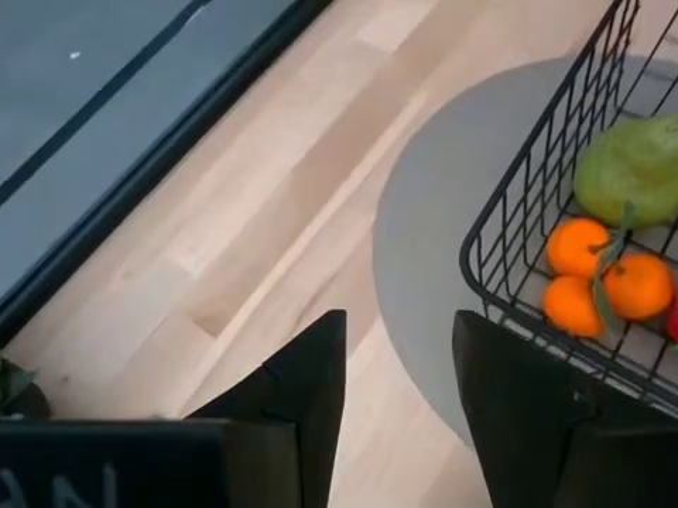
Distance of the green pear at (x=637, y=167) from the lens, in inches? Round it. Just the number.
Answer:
11
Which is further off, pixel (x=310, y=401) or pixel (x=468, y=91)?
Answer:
pixel (x=468, y=91)
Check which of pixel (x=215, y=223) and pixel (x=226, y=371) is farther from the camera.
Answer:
pixel (x=215, y=223)
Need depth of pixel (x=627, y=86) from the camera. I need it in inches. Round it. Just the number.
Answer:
16
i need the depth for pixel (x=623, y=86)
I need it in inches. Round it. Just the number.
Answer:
16
